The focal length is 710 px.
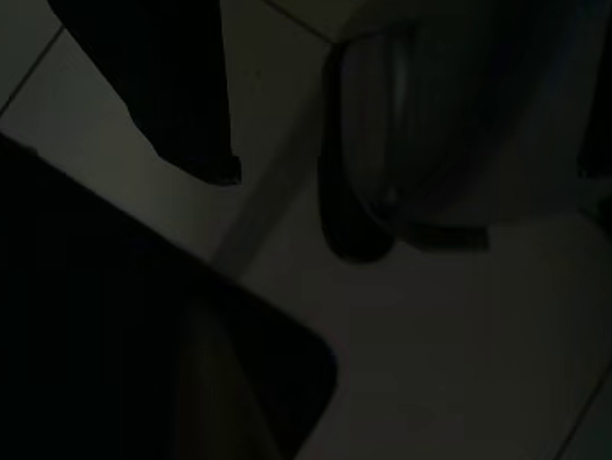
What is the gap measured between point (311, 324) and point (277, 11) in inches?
10.91

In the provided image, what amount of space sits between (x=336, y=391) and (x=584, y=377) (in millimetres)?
224

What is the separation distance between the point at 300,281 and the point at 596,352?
0.899 ft

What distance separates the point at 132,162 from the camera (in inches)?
24.82

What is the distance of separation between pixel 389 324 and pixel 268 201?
151 mm

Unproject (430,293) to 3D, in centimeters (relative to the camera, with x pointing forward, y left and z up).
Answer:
(61.7, -11.0, -5.7)

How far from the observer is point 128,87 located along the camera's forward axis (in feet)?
0.299

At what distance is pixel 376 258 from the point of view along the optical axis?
2.030 feet

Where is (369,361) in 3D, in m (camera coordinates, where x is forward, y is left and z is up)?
(0.616, -0.057, -0.116)

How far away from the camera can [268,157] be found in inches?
24.57

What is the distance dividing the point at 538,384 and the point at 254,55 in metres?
0.386

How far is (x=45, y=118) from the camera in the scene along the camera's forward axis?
2.087ft

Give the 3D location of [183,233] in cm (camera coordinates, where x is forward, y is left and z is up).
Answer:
(62.5, 10.6, -0.4)

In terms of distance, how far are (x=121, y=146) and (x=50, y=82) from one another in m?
0.085

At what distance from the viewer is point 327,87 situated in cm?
62.4

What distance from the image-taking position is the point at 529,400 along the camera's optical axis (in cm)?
61.4

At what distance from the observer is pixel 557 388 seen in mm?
614

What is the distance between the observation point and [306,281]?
2.033 ft
